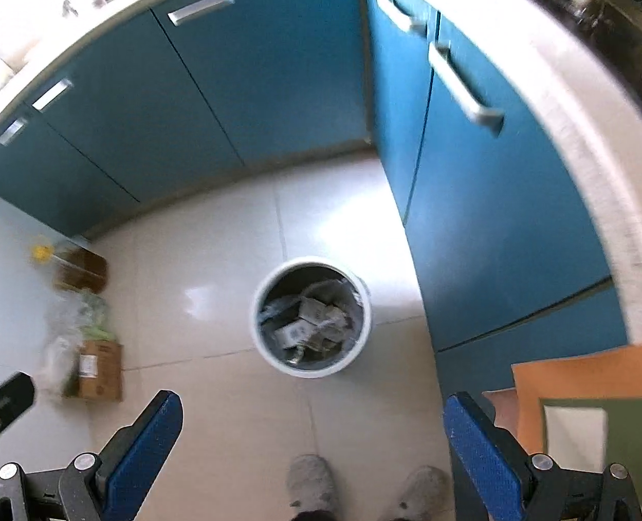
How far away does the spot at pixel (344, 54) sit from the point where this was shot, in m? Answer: 0.663 m
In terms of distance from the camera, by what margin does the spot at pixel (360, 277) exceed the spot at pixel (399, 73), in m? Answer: 0.415 m
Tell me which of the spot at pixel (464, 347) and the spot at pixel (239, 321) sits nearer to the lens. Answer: the spot at pixel (464, 347)
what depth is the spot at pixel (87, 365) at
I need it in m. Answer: 0.765 m
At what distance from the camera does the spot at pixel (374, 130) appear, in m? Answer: 0.909 m
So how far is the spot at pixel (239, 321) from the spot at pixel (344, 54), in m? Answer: 0.777 m
